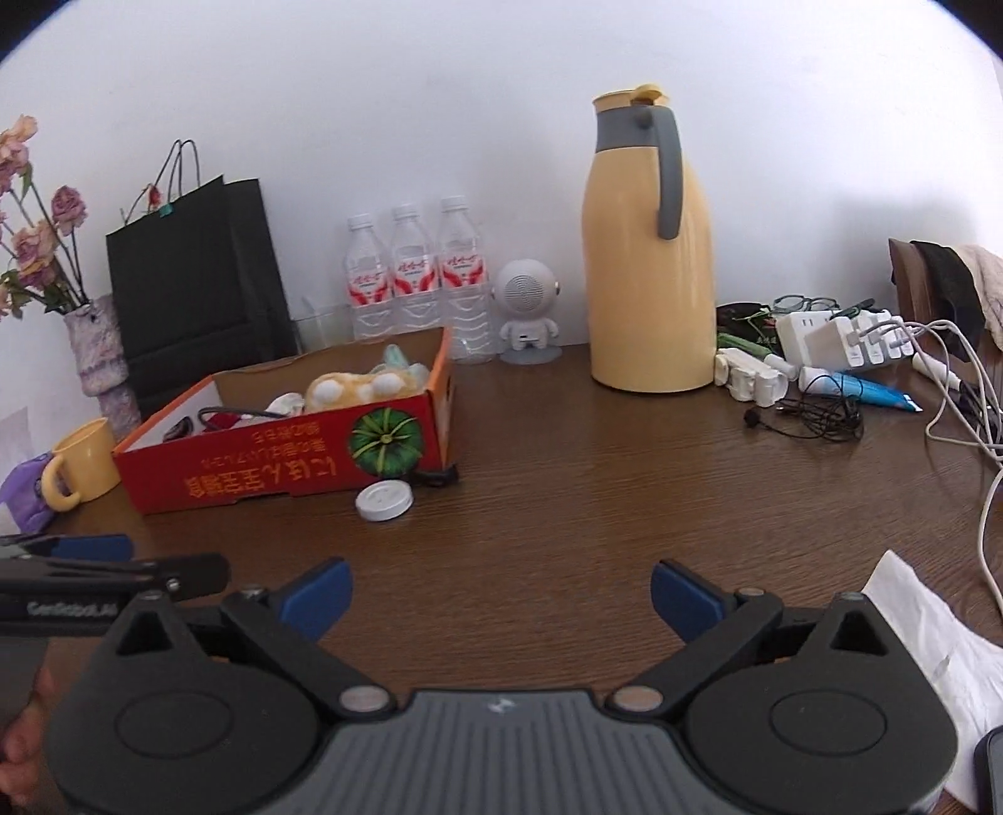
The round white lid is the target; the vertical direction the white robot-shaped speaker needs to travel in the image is down.
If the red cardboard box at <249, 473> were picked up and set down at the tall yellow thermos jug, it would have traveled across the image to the right.
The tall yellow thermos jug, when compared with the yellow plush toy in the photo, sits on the right.
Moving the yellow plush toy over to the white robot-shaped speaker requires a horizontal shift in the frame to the right.
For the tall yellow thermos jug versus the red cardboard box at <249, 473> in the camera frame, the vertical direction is up.
